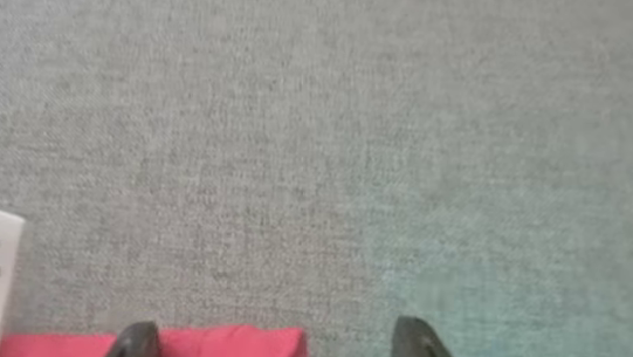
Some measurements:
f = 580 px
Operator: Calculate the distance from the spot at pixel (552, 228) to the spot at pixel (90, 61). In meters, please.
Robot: 0.122
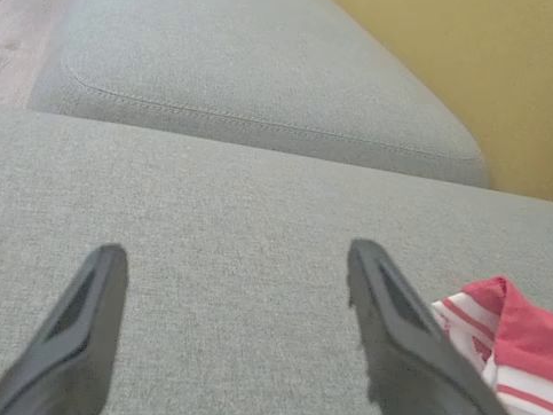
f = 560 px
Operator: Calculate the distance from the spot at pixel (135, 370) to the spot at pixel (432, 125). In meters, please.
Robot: 0.582
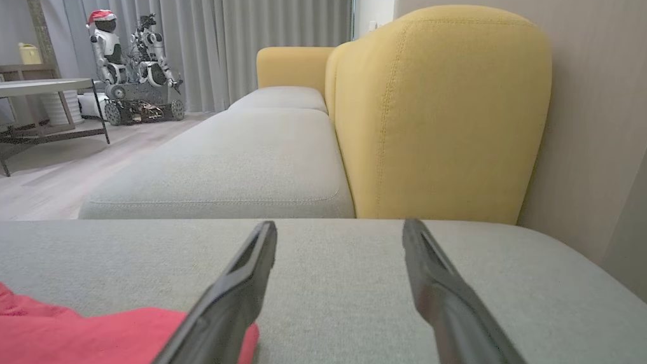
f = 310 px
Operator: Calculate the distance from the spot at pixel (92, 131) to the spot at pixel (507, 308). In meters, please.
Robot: 2.712
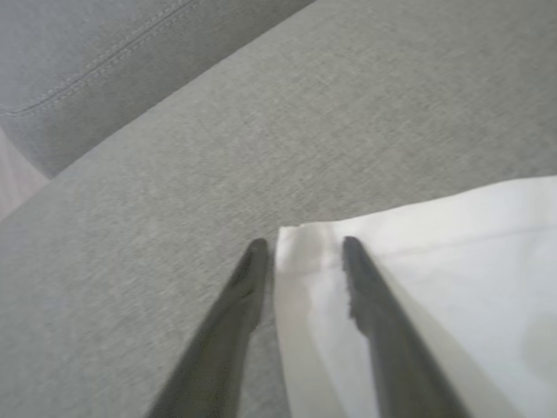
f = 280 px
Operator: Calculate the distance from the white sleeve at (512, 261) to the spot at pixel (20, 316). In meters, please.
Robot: 0.205
